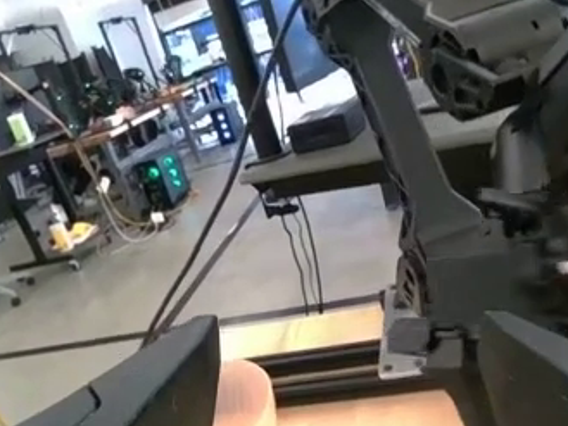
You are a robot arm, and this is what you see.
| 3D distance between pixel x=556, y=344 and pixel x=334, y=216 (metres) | 3.410 |
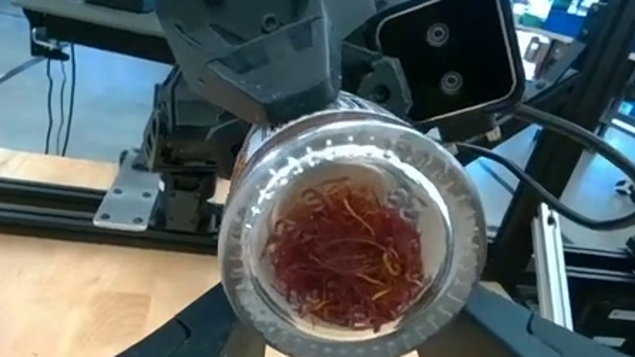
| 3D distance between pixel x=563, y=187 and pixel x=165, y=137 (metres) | 0.397 |
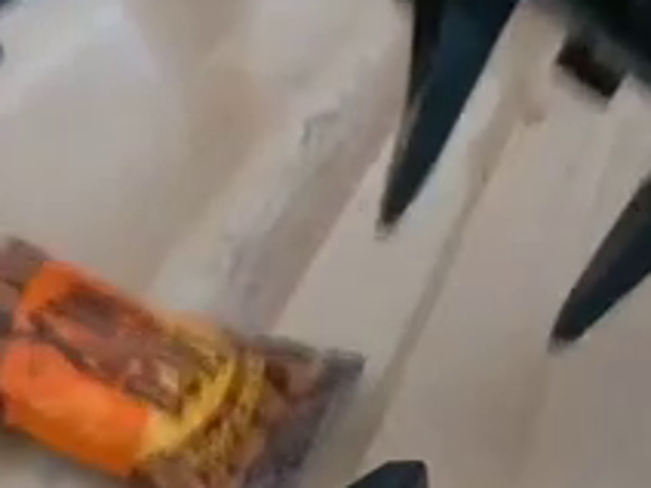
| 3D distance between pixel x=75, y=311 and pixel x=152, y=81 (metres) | 0.170 |
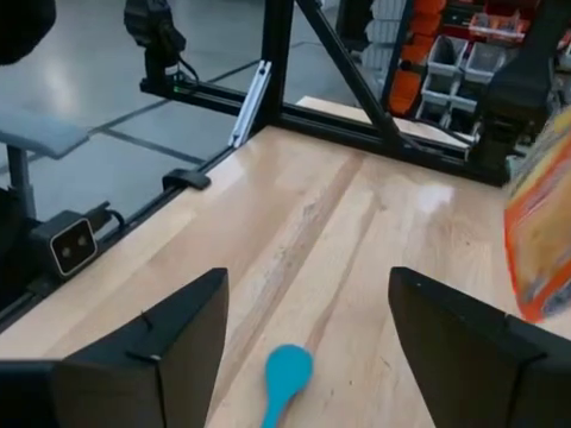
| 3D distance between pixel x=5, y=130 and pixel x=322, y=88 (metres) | 2.523 |
